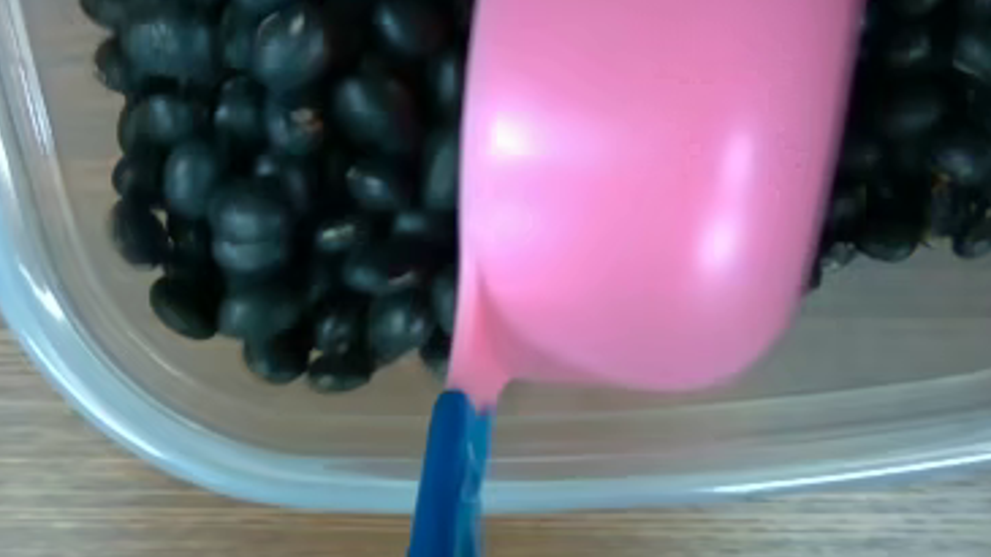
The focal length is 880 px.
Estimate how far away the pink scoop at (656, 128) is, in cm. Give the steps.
Real size ≈ 4.6 cm
Endpoints: (466, 119), (837, 137)
Size in the image = √((837 − 466)² + (137 − 119)²) = 371 px
Distance = focal length × real size ÷ size in the image = 880 × 4.6 ÷ 371 = 10.9 cm
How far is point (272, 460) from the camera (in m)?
0.12
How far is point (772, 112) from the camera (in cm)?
10.2
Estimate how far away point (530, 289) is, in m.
0.11
